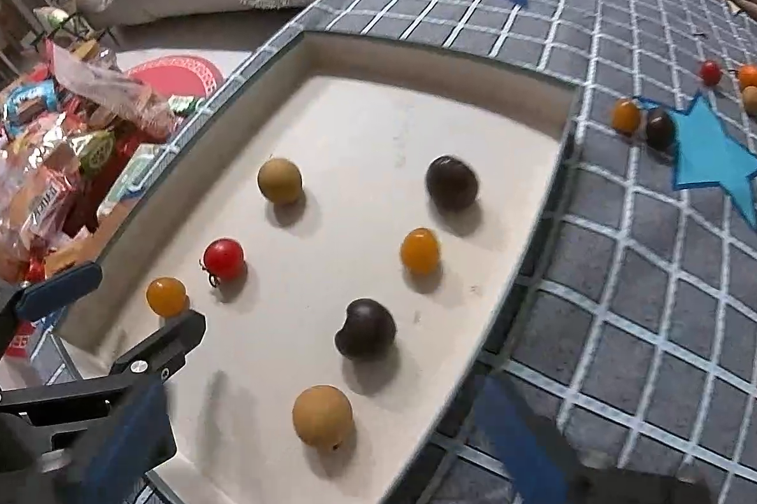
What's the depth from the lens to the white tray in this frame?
9.5 inches
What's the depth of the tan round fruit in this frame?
5.8 inches
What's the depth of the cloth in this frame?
5.9 inches
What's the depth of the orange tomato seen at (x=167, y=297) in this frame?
8.1 inches
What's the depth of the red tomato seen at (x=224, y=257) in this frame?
8.0 inches
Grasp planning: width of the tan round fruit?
1.0 inches
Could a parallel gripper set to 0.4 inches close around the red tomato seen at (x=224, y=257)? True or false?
false
